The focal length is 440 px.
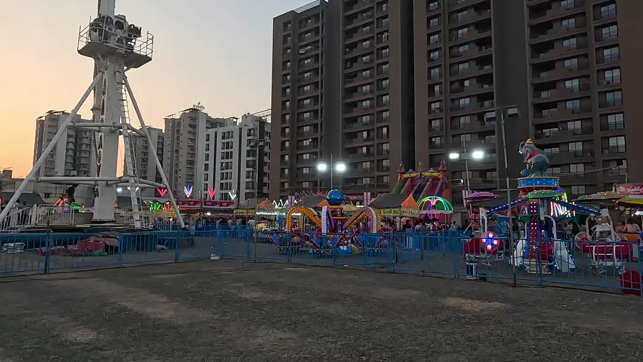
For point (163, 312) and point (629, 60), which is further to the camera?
point (629, 60)

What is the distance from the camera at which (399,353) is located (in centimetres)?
573

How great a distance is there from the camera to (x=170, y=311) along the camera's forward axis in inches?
331

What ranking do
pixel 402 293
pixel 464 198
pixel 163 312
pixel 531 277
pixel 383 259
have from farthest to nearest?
1. pixel 464 198
2. pixel 383 259
3. pixel 531 277
4. pixel 402 293
5. pixel 163 312

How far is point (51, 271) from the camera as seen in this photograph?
48.0 ft

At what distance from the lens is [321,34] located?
72.0 metres

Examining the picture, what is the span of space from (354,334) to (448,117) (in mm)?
52340

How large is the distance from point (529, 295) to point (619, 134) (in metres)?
42.7

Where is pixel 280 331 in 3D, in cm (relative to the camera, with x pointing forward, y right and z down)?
(690, -64, 235)

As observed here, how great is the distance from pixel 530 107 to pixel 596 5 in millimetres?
12662

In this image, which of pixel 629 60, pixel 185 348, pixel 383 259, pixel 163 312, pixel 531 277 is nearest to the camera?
pixel 185 348

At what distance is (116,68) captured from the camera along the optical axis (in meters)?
26.9

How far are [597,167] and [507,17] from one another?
70.2 ft

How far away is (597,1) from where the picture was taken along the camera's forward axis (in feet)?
151

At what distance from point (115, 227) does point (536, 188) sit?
20754mm

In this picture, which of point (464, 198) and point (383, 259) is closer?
point (383, 259)

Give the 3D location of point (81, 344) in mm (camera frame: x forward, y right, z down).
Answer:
(6282, -3347, 2281)

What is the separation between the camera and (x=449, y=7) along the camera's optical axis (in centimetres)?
5702

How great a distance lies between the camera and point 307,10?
7453 centimetres

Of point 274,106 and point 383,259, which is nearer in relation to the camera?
point 383,259

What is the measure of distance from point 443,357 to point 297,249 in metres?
14.3

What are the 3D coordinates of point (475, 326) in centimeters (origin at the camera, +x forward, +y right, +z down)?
(709, 251, 238)

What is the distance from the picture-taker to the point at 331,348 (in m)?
6.02
